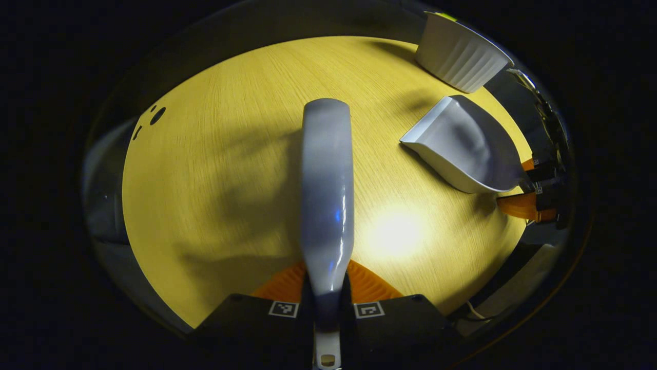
1. So which is further, the small broom at (327, 190) or the surface at (207, 95)? Use a full sentence.
In terms of distance to the camera, between the small broom at (327, 190) and the surface at (207, 95) the larger belongs to the surface at (207, 95).
2. does the dustpan at (462, 146) sit further than 4.8 inches away from the lens
Answer yes or no.
yes
3. Which is closer to the camera if you compare the wooden table at (215, 169) and the surface at (307, 127)? Use a full sentence.
Of the two, the wooden table at (215, 169) and the surface at (307, 127), the one nearest the camera is the surface at (307, 127).
4. Is the distance from the camera to the surface at (261, 179) smaller than the distance from the camera to the surface at (339, 250)? Answer yes or no.
no
5. Please estimate how far the small broom at (327, 190) lies from the dustpan at (462, 146). (Unit: inches) Use a full sentence.
The segment joining the small broom at (327, 190) and the dustpan at (462, 146) has a length of 8.5 inches.
6. What's the distance from my viewpoint to the surface at (204, 174), in inches? Use a full sentence.
The surface at (204, 174) sits 5.1 inches from the camera.
7. Give me the depth of the surface at (364, 229). (Unit: inches) Use a full sentence.
Measured from the camera, the surface at (364, 229) is 5.2 inches away.
